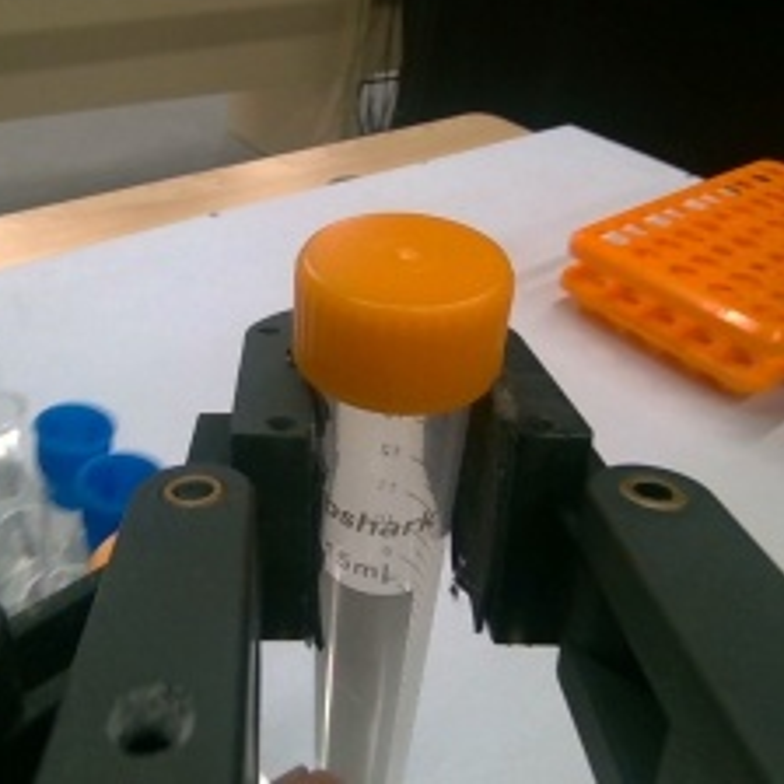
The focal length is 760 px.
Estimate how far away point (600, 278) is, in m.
0.428
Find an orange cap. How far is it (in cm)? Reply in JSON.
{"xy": [404, 302], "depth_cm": 7.9}
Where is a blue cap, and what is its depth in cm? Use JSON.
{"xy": [71, 425], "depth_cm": 15.6}
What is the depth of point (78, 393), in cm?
34.9
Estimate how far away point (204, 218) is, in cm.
50.0
